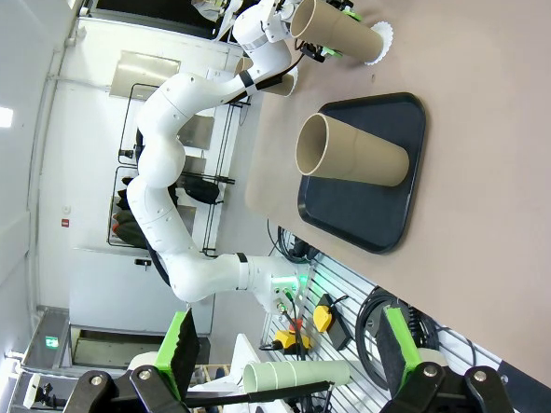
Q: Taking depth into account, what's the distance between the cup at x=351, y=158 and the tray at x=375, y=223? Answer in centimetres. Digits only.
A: 15.7
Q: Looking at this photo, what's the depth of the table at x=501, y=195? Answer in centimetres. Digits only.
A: 34.0
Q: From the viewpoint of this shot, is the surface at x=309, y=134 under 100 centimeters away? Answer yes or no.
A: Yes.
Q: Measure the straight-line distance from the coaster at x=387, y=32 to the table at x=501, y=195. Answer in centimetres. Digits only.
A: 39.2
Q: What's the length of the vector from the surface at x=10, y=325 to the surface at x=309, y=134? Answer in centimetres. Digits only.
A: 420.7
